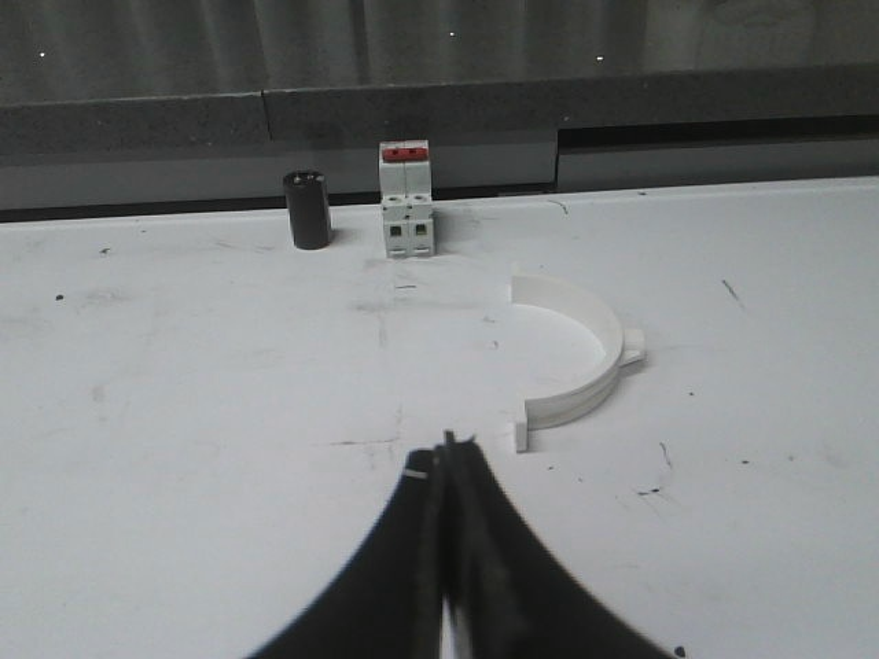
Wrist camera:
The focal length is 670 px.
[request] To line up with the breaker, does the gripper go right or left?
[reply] left
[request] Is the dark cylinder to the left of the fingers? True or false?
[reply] true
